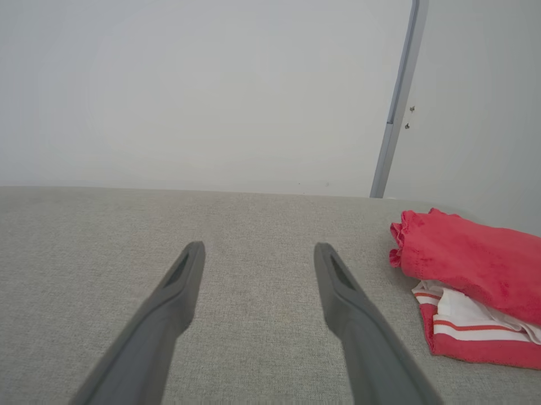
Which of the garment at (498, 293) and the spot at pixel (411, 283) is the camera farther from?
The spot at pixel (411, 283)
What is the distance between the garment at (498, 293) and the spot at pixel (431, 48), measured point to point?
Around 21.7 inches
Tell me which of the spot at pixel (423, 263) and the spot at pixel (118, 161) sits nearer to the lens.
The spot at pixel (423, 263)
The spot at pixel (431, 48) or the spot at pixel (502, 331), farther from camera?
The spot at pixel (431, 48)
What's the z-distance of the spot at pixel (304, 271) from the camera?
Around 11.2 inches
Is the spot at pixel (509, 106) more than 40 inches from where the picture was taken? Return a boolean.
False
